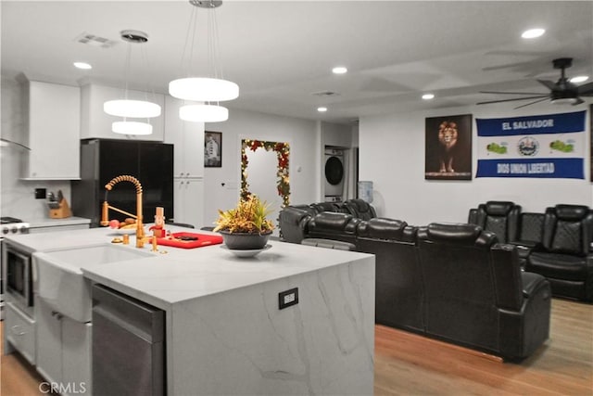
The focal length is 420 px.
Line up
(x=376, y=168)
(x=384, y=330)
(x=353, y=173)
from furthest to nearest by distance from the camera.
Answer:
(x=353, y=173) > (x=376, y=168) > (x=384, y=330)

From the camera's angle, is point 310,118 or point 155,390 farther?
point 310,118

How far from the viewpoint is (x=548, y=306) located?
359 cm

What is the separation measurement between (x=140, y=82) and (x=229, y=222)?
383 cm

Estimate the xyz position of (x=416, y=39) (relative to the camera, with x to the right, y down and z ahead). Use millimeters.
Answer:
(1064, -1405, 3744)

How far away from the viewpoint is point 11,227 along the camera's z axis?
429 centimetres

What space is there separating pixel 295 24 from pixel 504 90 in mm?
3963

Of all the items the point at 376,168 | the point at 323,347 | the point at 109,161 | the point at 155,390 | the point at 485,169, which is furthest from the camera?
the point at 376,168

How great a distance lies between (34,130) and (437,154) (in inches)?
242

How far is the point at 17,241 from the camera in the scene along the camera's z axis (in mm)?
3021

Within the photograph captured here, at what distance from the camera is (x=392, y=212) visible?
26.8ft

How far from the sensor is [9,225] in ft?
14.2

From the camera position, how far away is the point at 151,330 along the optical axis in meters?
1.51

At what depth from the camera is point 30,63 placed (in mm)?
4492

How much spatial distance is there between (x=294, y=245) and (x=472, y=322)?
1641mm

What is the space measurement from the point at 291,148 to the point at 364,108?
1.97m

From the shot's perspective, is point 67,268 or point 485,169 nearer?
point 67,268

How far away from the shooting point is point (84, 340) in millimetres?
2154

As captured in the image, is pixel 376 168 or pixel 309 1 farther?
pixel 376 168

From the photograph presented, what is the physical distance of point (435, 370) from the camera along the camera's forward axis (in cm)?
309

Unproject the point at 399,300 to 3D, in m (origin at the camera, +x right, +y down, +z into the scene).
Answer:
(0.91, 0.90, 3.73)

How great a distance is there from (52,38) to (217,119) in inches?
76.4

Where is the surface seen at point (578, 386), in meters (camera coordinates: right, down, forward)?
(1.92, 1.28, 2.87)
